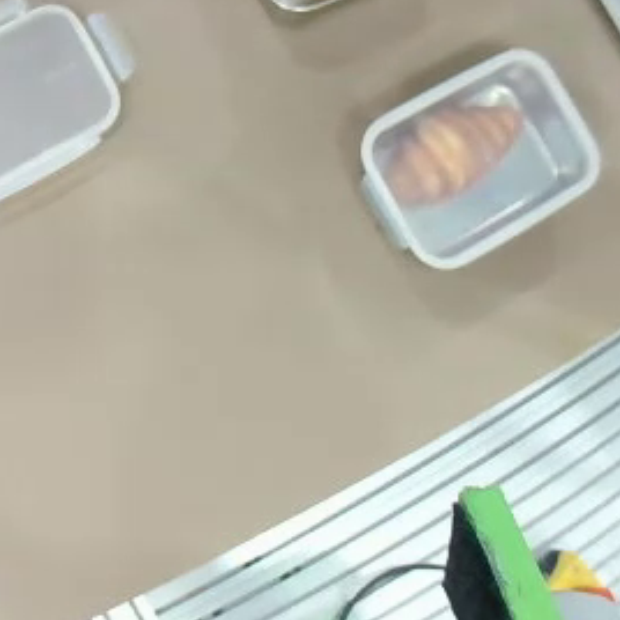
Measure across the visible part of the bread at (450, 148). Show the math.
Real size ≈ 7.1 cm
Edges: (422, 116), (479, 180)
Size in the image = √((479 − 422)² + (180 − 116)²) = 86 px
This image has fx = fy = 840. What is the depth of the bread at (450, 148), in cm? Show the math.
Depth = focal length × real size ÷ size in the image = 840 × 7.1 ÷ 86 = 69.3 cm
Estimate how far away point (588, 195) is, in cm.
71.4
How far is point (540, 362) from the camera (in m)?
0.699
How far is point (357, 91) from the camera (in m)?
0.711
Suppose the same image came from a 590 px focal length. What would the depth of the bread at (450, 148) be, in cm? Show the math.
Depth = focal length × real size ÷ size in the image = 590 × 7.1 ÷ 86 = 48.7 cm
